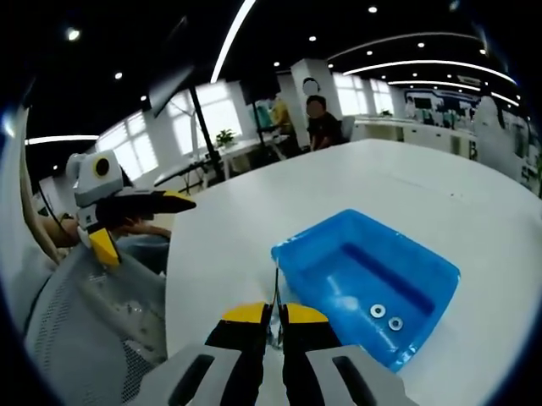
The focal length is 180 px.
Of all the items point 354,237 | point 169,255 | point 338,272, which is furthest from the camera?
point 169,255

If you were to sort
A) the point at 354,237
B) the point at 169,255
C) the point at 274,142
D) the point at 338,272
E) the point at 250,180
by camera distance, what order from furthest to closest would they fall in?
the point at 274,142 > the point at 250,180 > the point at 169,255 > the point at 354,237 > the point at 338,272

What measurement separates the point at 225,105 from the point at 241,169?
2.092 meters

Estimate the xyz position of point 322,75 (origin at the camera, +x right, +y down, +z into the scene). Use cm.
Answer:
(108.8, -318.1, 299.1)

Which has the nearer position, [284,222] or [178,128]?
[284,222]

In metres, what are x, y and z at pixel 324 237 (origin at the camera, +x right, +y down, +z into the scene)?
(0.064, 0.026, 0.217)

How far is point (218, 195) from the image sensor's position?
57.2cm

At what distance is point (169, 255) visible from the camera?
0.325 metres

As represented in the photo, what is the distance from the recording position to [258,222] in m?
0.360

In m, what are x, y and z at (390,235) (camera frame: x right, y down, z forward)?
(0.128, 0.020, 0.165)

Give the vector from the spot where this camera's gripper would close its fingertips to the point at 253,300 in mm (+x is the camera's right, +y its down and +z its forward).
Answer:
(-28, 39, 72)

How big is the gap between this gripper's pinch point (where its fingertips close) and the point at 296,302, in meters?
0.070

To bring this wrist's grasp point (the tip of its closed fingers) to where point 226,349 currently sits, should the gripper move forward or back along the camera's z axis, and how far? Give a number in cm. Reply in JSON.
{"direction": "back", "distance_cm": 7.5}

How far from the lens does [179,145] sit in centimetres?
355.1

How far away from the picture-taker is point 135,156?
3.180 metres

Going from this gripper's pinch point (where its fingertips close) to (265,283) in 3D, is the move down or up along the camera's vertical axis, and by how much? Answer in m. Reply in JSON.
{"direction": "down", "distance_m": 0.024}

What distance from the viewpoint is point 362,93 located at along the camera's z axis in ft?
13.522

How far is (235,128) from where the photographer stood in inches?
153.01

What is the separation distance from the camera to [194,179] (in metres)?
3.833

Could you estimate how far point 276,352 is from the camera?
0.443ft

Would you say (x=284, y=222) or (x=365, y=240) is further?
(x=284, y=222)

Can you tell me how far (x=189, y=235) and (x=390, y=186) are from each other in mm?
490

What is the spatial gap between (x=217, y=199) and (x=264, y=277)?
38.7 cm

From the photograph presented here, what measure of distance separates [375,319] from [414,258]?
73mm

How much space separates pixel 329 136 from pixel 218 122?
300.4 cm

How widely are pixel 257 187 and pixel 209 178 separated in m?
1.890
